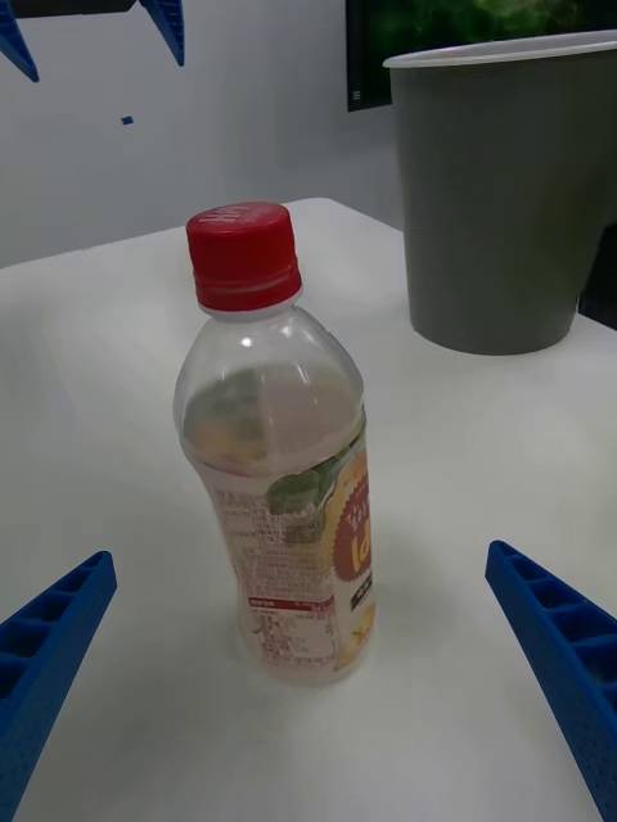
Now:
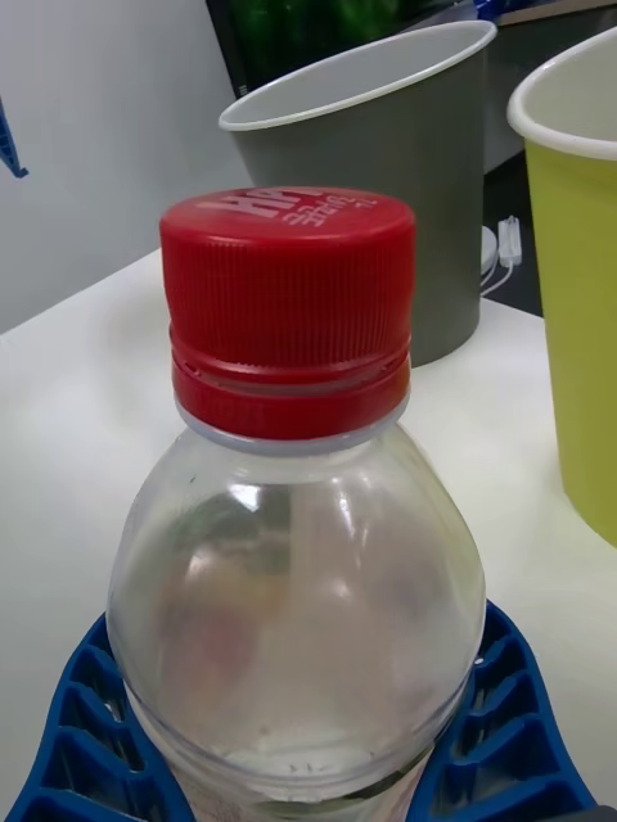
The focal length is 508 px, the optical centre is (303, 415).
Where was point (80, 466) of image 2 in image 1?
[139, 368]
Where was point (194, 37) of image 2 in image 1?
[321, 35]
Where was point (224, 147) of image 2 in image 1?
[318, 144]
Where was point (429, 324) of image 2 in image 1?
[526, 314]
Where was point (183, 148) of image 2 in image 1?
[280, 134]
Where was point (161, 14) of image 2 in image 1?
[296, 5]
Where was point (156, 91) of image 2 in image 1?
[270, 74]
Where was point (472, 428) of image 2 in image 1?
[550, 418]
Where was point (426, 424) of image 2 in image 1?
[503, 405]
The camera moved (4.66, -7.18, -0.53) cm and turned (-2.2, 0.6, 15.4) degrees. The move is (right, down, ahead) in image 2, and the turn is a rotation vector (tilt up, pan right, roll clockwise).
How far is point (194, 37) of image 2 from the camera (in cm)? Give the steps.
Match in image 1: (321, 35)
Lens distortion: too large to triangulate
Depth by eye ≈ 154.7 cm
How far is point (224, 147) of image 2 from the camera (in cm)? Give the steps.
Match in image 1: (318, 144)
Lens distortion: small
Without the rotation = (318, 144) rotated by (2.2, -0.6, -15.4) degrees = (236, 125)
Shift in y = 125 - 147 = -22 px
Pixels from centre = 125 - 415 = -290 px
Depth = (focal length · move down - pixels from centre · move ahead) / shift = (508 · (-7.18) - (-290) · (-0.53)) / (-22) = (-3647.44 - 153.7) / (-22) = -3801.14 / (-22) = 172.8 cm
